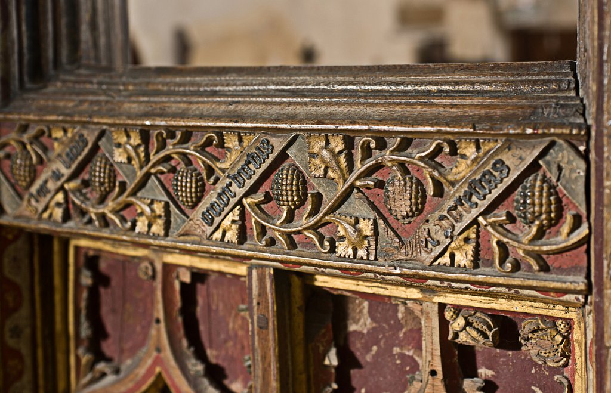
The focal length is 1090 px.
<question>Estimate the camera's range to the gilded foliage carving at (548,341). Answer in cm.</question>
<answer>91.9 centimetres</answer>
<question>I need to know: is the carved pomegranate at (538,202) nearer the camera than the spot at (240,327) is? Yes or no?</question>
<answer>Yes</answer>
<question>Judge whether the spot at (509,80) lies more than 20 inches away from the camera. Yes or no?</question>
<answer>Yes</answer>
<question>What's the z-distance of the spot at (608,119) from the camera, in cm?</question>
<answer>81.6 centimetres</answer>
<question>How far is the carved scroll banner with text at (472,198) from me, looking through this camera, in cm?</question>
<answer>87.4 centimetres</answer>
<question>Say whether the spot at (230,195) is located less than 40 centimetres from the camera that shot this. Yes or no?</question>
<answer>No</answer>
